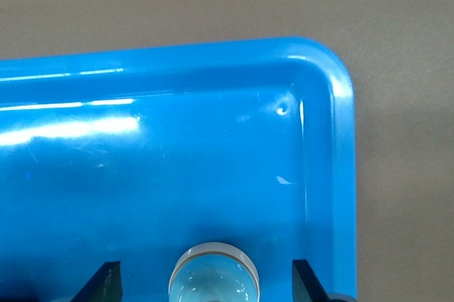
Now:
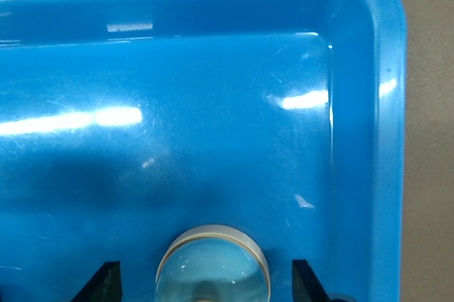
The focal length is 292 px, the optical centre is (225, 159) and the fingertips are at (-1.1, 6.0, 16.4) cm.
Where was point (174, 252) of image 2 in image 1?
[182, 266]
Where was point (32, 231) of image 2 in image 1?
[65, 252]
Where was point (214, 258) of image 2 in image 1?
[213, 270]
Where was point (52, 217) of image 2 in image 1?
[80, 240]
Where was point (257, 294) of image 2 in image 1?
[249, 297]
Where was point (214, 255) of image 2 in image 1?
[213, 268]
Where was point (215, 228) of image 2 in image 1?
[214, 245]
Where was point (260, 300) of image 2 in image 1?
[251, 301]
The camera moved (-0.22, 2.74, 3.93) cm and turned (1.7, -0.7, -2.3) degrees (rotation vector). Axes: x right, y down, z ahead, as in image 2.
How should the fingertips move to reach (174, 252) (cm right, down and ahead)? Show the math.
Same point in image 1: (182, 266)
Lens distortion: small
With the camera's turn undone = (182, 266) rotated by (-1.7, 0.7, 2.3) degrees = (181, 274)
Parallax in y = 274 − 252 = 22 px
Pixels from centre = 274 − 159 = 115 px
Depth = (focal length × move down − pixels from centre × move ahead) / parallax = (292 × 2.74 − 115 × 3.93) / 22 = (800.08 − 451.95) / 22 = 348.13 / 22 = 15.8 cm
Right of the camera = (x − centre x) × depth / focal length = (174 − 225) × 15.8 / 292 = -2.8 cm
Down from the camera = (y − centre y) × depth / focal length = (252 − 159) × 15.8 / 292 = 5.0 cm
Offset = (right, down, depth) − fingertips = (-2.8, 5.0, 15.8) − (-1.1, 6.0, 16.4) = (-1.7, -1.0, -0.6) cm
Between the fingers? yes
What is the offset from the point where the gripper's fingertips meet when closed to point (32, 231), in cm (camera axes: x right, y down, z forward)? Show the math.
Same point in image 1: (65, 252)
Lens distortion: small
With the camera's turn undone = (65, 252) rotated by (-1.7, 0.7, 2.3) degrees = (64, 254)
Parallax in x = 64 − 32 = 32 px
Pixels from centre = 64 − 225 = -161 px
Depth = (focal length × move right − pixels from centre × move ahead) / parallax = (292 × (-0.22) − (-161) × 3.93) / 32 = (-64.24 − (-632.73)) / 32 = 568.49 / 32 = 17.8 cm
Right of the camera = (x − centre x) × depth / focal length = (32 − 225) × 17.8 / 292 = -11.8 cm
Down from the camera = (y − centre y) × depth / focal length = (231 − 159) × 17.8 / 292 = 4.4 cm
Offset = (right, down, depth) − fingertips = (-11.8, 4.4, 17.8) − (-1.1, 6.0, 16.4) = (-10.7, -1.6, 1.4) cm
Between the fingers? no
